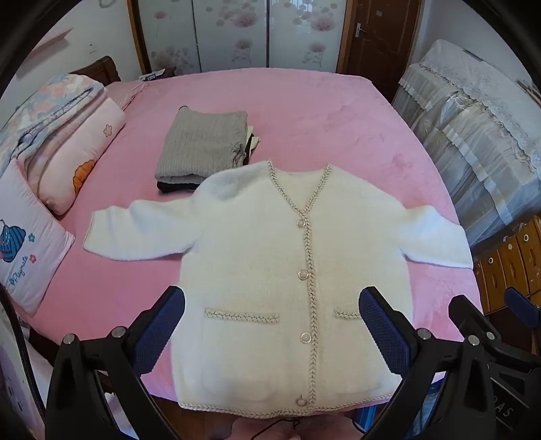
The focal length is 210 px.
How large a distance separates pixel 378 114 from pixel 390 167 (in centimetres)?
42.6

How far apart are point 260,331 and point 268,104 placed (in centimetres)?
91.6

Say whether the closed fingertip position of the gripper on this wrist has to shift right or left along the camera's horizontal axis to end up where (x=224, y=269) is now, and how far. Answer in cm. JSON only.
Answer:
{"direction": "left", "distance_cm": 9.7}

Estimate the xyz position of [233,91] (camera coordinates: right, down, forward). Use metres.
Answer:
(-0.187, -0.745, 0.947)

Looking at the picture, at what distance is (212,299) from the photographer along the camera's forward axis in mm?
420

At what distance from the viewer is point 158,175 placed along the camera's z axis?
1.702 ft

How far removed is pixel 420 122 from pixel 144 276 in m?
1.874

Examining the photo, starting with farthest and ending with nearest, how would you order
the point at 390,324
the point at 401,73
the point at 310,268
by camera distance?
1. the point at 401,73
2. the point at 310,268
3. the point at 390,324

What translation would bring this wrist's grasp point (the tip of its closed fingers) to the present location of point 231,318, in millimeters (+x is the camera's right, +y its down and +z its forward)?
(-74, 149, 270)

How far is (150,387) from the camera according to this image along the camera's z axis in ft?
1.017

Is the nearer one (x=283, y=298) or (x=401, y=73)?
(x=283, y=298)

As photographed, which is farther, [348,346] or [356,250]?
[356,250]

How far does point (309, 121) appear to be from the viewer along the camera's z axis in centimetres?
76.9

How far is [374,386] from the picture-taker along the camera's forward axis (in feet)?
1.037

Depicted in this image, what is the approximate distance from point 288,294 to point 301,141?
1.717ft

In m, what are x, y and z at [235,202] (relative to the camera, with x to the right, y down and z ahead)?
(-0.084, -0.069, 0.545)

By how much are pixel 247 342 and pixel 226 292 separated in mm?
116

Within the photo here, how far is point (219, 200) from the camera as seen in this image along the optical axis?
0.545 m

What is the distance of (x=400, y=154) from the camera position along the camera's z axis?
0.673 metres

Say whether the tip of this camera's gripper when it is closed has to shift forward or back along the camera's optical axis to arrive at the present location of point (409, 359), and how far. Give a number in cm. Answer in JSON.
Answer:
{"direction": "back", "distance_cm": 7.5}

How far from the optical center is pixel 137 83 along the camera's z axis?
1054 millimetres

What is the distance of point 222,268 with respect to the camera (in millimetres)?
457

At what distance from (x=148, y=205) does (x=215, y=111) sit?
0.589 m

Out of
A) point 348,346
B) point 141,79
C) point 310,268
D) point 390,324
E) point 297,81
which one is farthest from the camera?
point 141,79

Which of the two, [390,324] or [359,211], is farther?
[359,211]

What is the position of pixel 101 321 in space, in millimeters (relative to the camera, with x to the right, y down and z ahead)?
(-432, 240, 375)

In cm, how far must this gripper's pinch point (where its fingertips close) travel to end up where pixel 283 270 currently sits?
33.3
